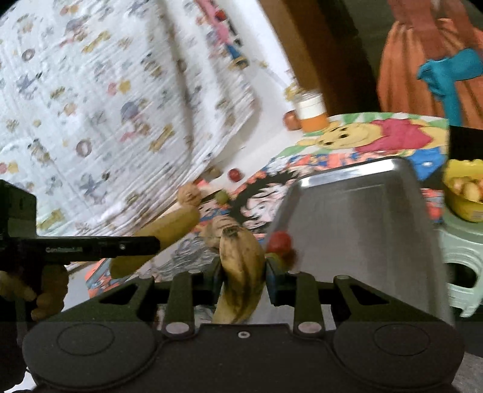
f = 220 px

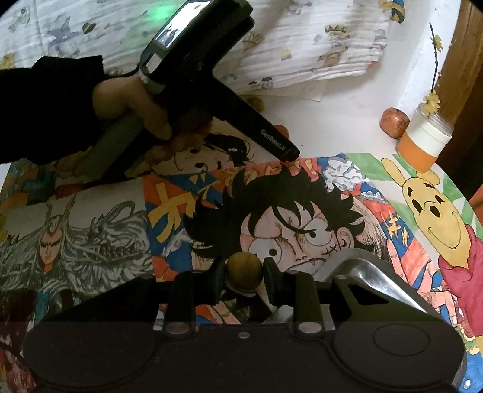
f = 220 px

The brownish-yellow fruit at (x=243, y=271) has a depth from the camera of 12.9 centimetres.
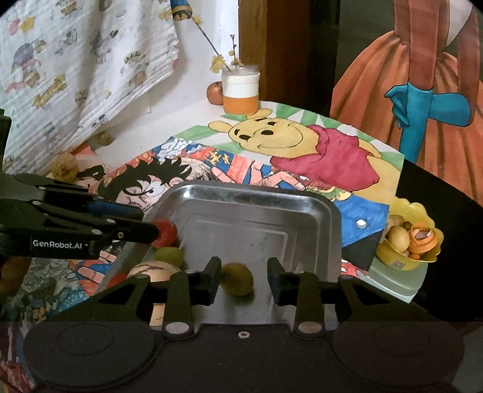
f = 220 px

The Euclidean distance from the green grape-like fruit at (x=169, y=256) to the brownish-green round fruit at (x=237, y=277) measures 6.8 centimetres.
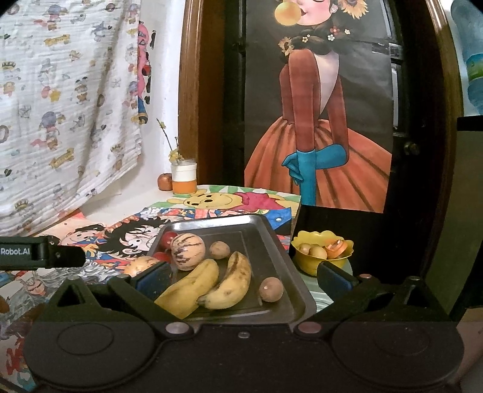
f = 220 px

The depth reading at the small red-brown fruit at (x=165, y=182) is 71.1 centimetres.
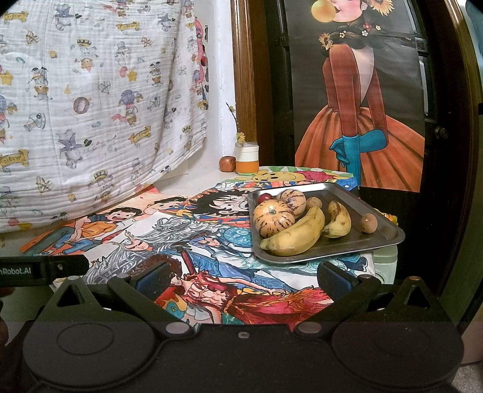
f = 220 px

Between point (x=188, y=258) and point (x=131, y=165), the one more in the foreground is point (x=188, y=258).
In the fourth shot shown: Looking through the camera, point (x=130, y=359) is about 3.9 centimetres away.
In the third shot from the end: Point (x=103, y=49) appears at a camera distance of 27.6 centimetres.
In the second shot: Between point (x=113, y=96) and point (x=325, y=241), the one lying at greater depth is point (x=325, y=241).
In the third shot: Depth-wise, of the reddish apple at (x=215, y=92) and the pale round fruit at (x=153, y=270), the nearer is the pale round fruit.
